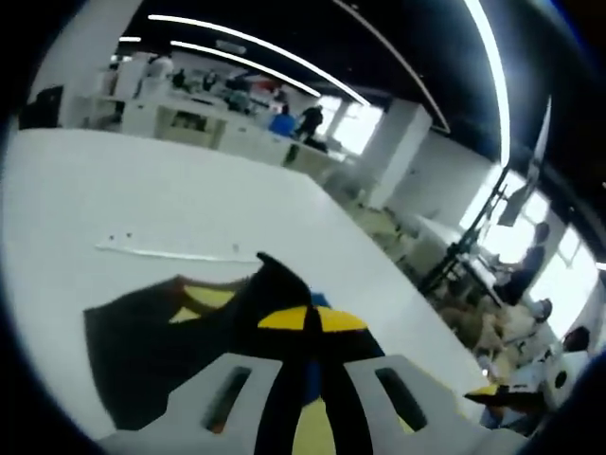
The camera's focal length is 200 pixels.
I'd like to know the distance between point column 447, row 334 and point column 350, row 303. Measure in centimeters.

32.9 cm

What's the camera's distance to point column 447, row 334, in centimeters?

39.5 cm

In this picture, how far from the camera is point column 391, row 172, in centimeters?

384.7 cm

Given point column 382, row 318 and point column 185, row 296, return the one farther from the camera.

Point column 382, row 318

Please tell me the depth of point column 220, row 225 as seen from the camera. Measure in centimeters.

37.9 cm

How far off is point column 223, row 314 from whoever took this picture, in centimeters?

21.7 cm

